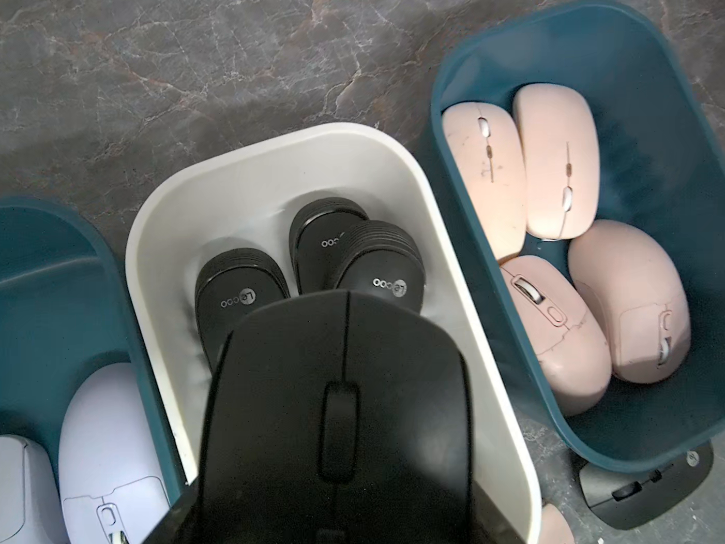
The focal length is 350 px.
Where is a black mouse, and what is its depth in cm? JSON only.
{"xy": [334, 499], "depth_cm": 6.6}
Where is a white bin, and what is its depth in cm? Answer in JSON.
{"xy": [230, 201], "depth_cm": 20.7}
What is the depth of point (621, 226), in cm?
23.9
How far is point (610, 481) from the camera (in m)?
0.229
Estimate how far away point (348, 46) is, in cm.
26.2
